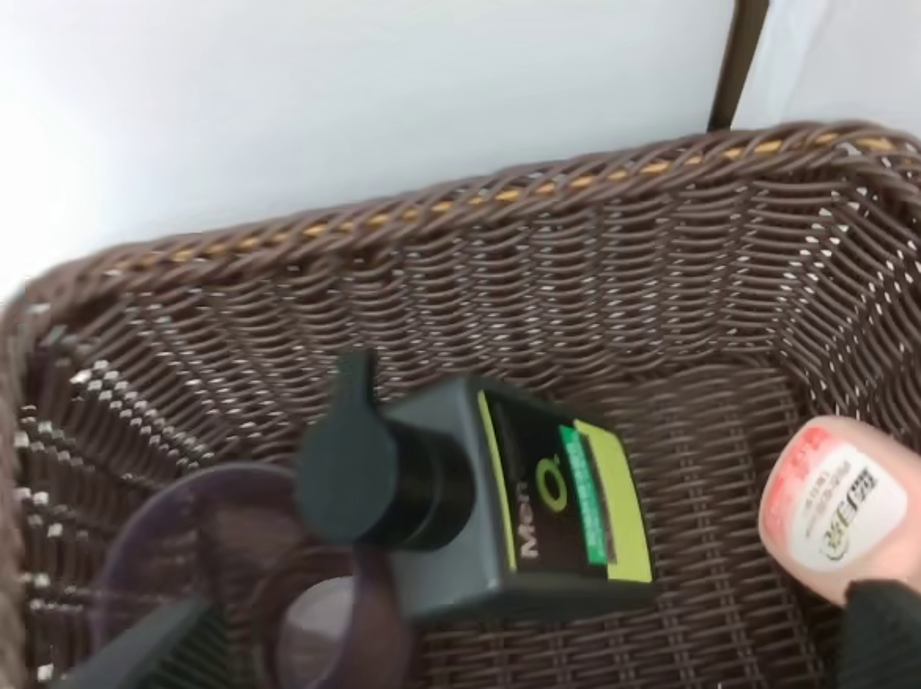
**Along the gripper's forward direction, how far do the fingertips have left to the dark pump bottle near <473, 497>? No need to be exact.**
Around 11 cm to go.

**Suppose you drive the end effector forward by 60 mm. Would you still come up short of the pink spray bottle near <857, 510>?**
yes

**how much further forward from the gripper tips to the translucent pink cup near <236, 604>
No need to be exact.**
The translucent pink cup near <236, 604> is 18 cm ahead.

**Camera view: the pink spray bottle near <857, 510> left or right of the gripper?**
For the pink spray bottle near <857, 510>, it's right.

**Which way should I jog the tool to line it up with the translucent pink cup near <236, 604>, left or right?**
Left!

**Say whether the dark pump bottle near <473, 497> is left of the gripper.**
yes

